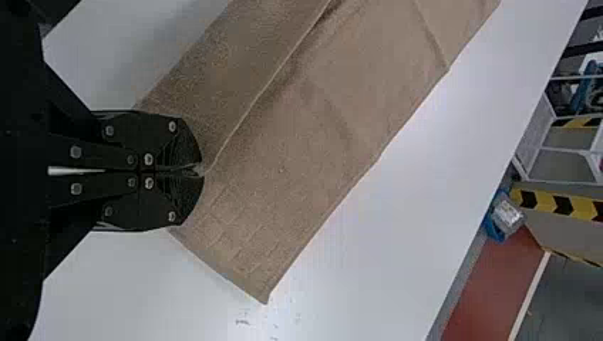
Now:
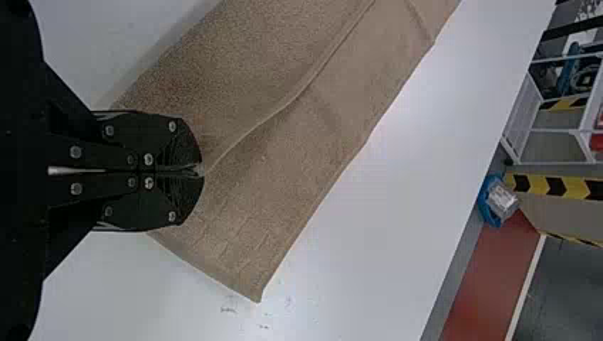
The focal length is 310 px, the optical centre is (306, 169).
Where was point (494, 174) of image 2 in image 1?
[501, 189]
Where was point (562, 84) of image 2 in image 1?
[577, 102]
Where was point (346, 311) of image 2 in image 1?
[349, 320]
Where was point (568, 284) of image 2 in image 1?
[569, 304]
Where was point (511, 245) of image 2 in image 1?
[513, 260]
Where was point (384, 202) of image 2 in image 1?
[392, 218]
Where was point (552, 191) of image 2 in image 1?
[559, 209]
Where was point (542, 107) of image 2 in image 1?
[555, 124]
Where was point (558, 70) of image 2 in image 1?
[573, 87]
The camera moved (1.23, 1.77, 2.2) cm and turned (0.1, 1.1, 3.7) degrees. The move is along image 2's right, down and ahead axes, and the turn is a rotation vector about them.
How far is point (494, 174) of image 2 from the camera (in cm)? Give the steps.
Match in image 1: (501, 189)
Lens distortion: small
Corrected for the turn = (501, 189) rotated by (-0.1, -1.1, -3.7) degrees = (494, 177)
Shift in y = 177 - 174 = 3 px, too small to triangulate
Estimated depth ≈ 208.7 cm
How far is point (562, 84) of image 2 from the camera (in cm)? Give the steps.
Match in image 1: (577, 102)
Lens distortion: small
Corrected for the turn = (577, 102) rotated by (-0.1, -1.1, -3.7) degrees = (562, 87)
Shift in y = 87 - 84 = 3 px, too small to triangulate
Estimated depth ≈ 225.4 cm
